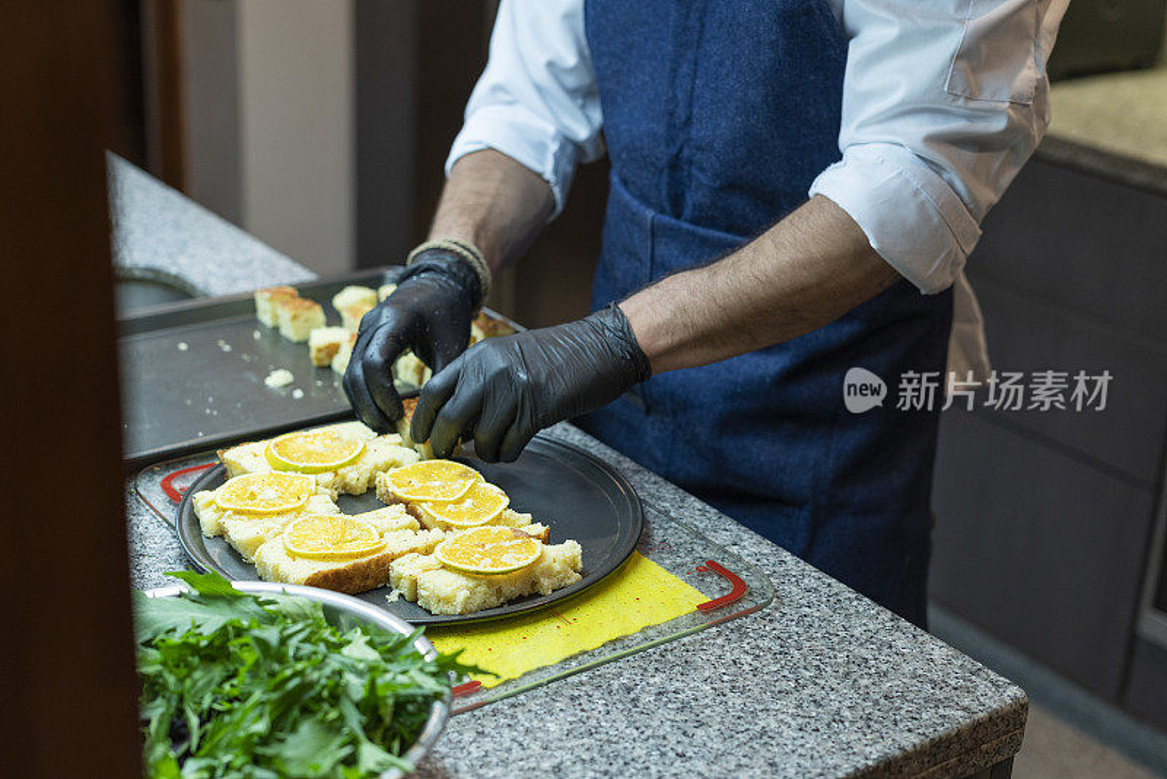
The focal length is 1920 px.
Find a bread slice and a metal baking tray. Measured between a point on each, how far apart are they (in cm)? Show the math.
Bread slice: at (339, 477), depth ≈ 133.1 cm
Metal baking tray: at (531, 492), depth ≈ 136.6 cm
Offset across the image ≈ 13.3 cm
Depth offset = 136.6 − 133.1 = 3.5 cm
Straight-line distance = √(offset across the image² + depth offset²) = √(13.3² + 3.5²) = 13.8 cm
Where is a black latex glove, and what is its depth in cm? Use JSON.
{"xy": [527, 384], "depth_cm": 133.6}
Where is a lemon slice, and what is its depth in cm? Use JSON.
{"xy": [489, 550], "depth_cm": 121.4}
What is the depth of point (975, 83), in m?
1.328
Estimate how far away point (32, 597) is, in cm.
77.7
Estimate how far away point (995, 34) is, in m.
1.323
